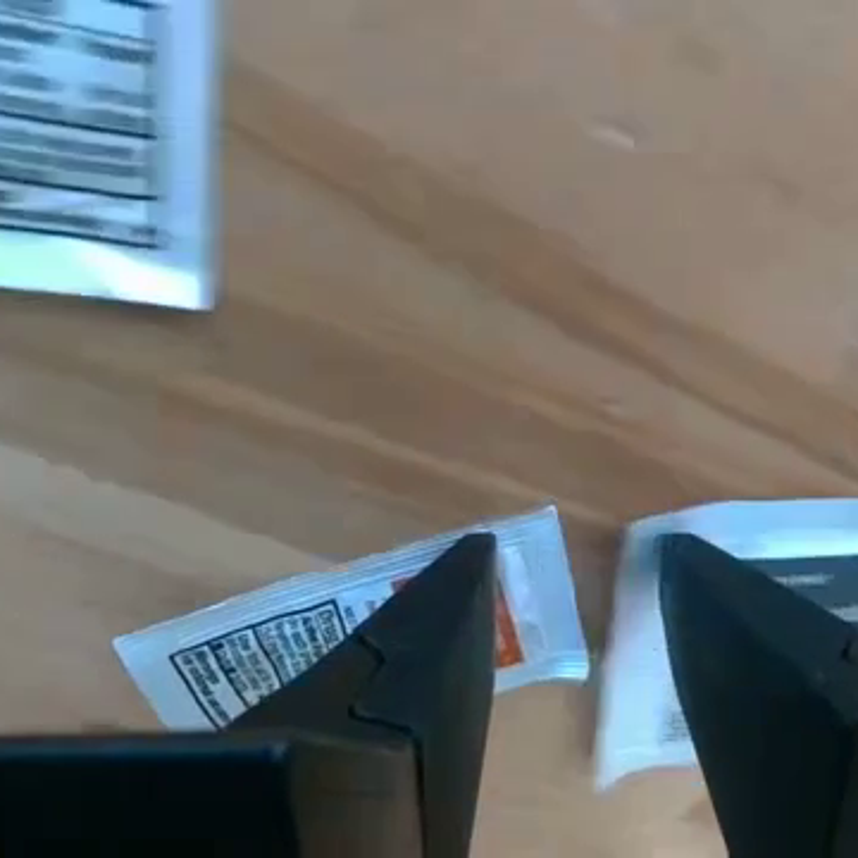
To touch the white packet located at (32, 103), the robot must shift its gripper 62mm left, 60mm up and 8mm back.
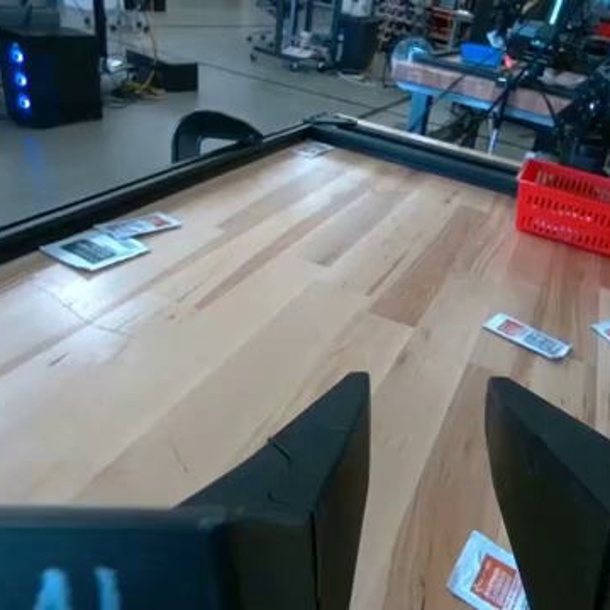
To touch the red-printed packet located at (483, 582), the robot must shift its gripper 31mm right, 138mm down and 88mm forward.
